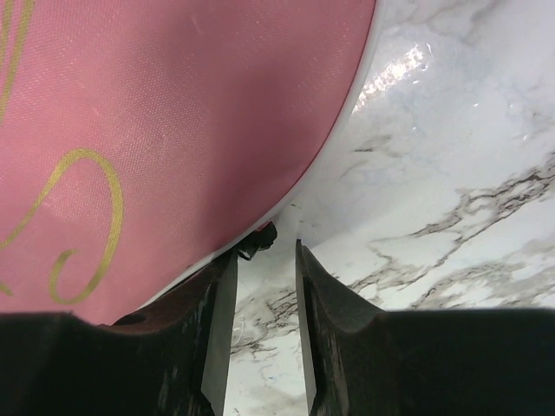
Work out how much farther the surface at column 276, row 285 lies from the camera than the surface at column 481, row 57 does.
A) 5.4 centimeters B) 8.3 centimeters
A
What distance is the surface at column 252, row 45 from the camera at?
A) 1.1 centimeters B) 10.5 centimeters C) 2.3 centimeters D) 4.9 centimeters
B
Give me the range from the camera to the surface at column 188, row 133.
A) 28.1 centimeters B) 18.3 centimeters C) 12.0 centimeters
C
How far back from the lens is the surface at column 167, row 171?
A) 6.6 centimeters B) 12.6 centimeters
B
